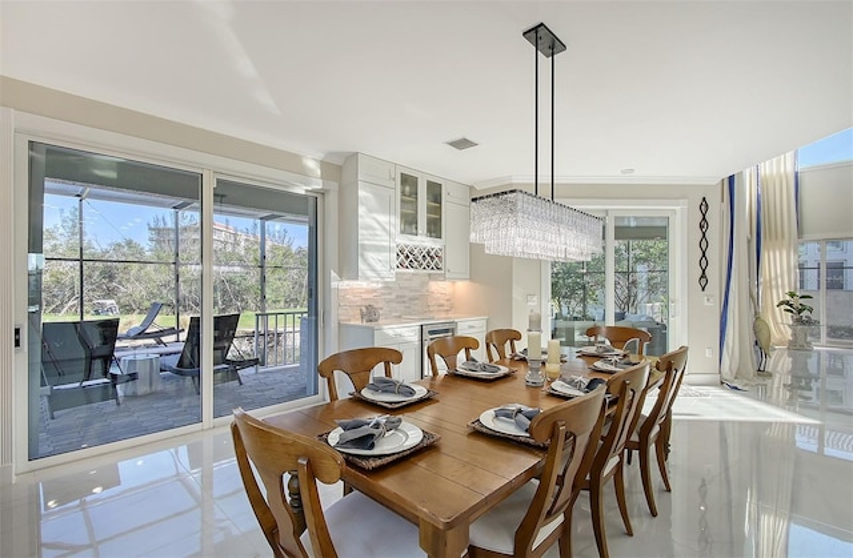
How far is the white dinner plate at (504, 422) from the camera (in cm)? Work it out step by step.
Endpoints: (477, 419), (532, 408)
Actual size: about 22.2 cm
Size in the image = sqrt((532 - 477)^2 + (419 - 408)^2) = 56 px
Focal length: about 400 px
Depth = focal length * actual size / size in the image = 400 * 22.2 / 56 = 158.6 cm
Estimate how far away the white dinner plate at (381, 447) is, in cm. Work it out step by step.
Endpoints: (328, 444), (424, 434)
Actual size: about 34.3 cm
Size in the image = sqrt((424 - 328)^2 + (444 - 434)^2) = 97 px
Depth = focal length * actual size / size in the image = 400 * 34.3 / 97 = 141.4 cm
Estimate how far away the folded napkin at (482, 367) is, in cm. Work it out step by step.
Endpoints: (460, 364), (501, 369)
Actual size: about 26.0 cm
Size in the image = sqrt((501 - 460)^2 + (369 - 364)^2) = 41 px
Depth = focal length * actual size / size in the image = 400 * 26.0 / 41 = 253.7 cm
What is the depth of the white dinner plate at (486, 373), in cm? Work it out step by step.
Endpoints: (455, 368), (510, 373)
Actual size: about 33.6 cm
Size in the image = sqrt((510 - 455)^2 + (373 - 368)^2) = 55 px
Depth = focal length * actual size / size in the image = 400 * 33.6 / 55 = 244.4 cm
